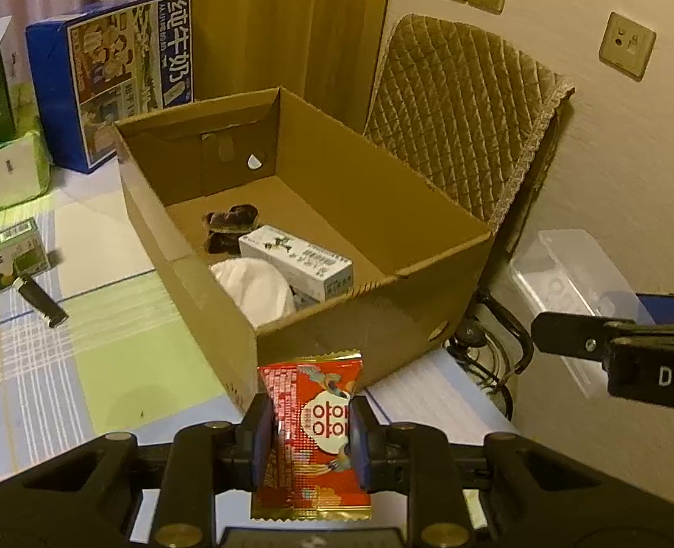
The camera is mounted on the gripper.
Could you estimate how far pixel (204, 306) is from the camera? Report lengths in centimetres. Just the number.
31.6

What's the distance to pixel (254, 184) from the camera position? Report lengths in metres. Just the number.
0.599

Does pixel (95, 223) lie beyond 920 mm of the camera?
No

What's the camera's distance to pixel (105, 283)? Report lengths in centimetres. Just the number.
43.7

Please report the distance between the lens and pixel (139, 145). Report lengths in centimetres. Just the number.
46.3

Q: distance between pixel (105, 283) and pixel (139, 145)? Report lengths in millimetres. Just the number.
158

